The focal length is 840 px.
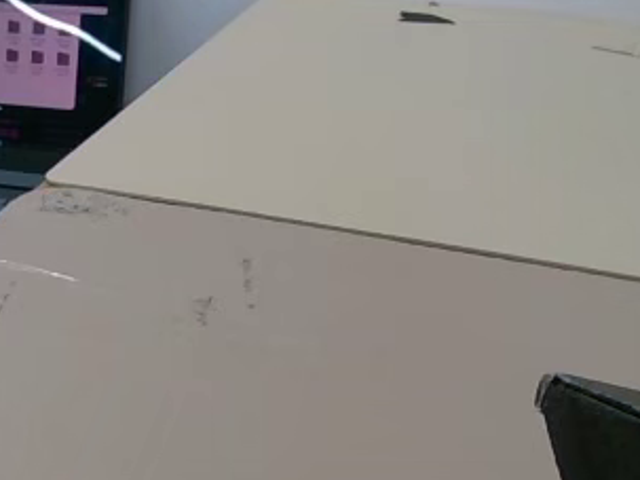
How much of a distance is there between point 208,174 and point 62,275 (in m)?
0.10

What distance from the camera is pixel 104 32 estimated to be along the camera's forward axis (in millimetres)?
692

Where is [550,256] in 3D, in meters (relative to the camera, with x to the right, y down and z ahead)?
(0.075, 0.007, 0.293)

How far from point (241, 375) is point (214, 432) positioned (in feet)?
0.08

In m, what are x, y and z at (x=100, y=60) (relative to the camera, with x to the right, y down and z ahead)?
(-0.181, -0.148, 0.697)

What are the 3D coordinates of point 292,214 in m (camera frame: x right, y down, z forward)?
(-0.010, -0.008, 0.302)

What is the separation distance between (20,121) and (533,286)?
563 mm

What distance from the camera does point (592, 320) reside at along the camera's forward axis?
25.6cm

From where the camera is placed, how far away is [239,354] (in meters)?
0.21

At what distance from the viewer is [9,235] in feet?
0.86

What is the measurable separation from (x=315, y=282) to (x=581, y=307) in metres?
0.08

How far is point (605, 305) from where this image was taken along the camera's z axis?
26.6cm

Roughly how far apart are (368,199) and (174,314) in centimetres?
11.3

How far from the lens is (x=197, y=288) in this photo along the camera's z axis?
24.5 centimetres

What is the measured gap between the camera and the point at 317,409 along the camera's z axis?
0.20 m

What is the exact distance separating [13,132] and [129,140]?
1.355 feet

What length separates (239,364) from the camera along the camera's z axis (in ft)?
0.69

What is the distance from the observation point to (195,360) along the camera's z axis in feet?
0.69
